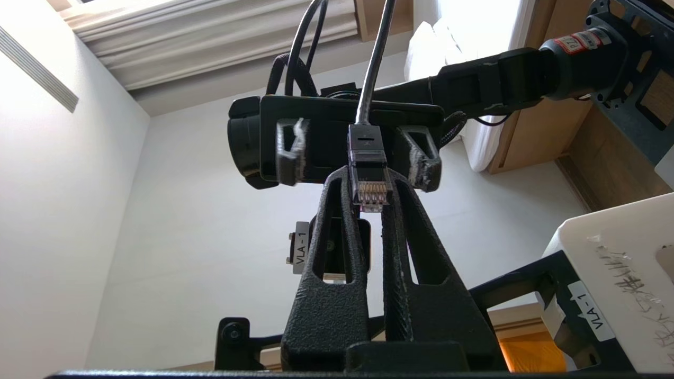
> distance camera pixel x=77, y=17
6.8 feet
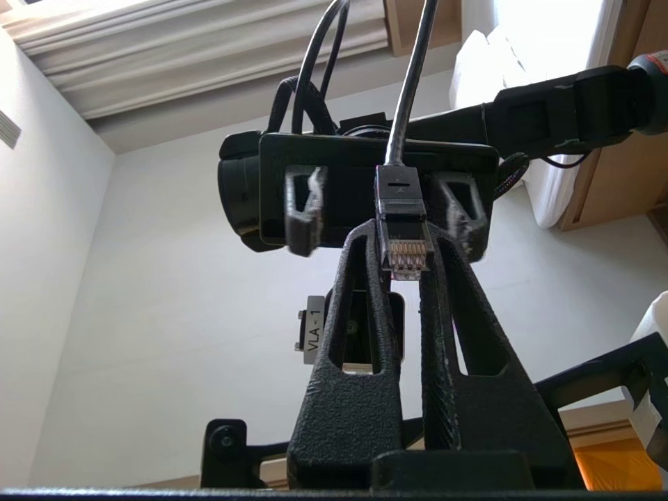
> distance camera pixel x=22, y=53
7.1 feet
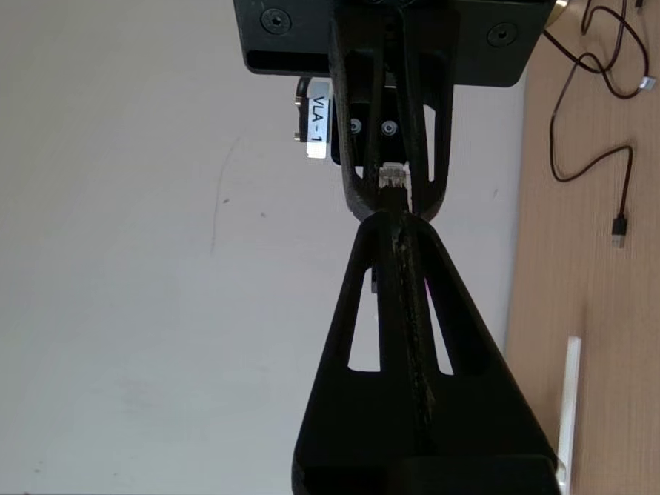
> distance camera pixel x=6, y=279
1.7 feet
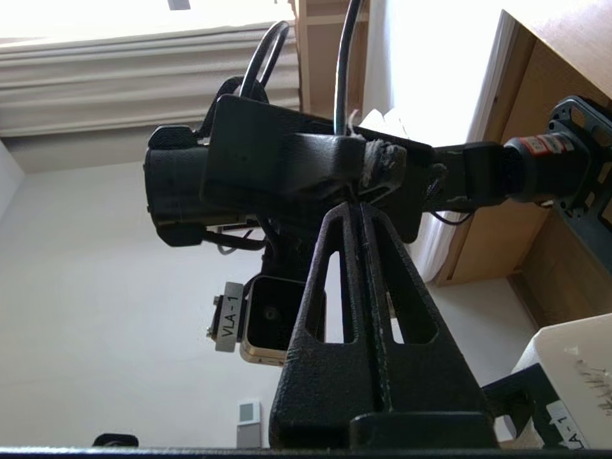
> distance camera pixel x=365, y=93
7.7 feet
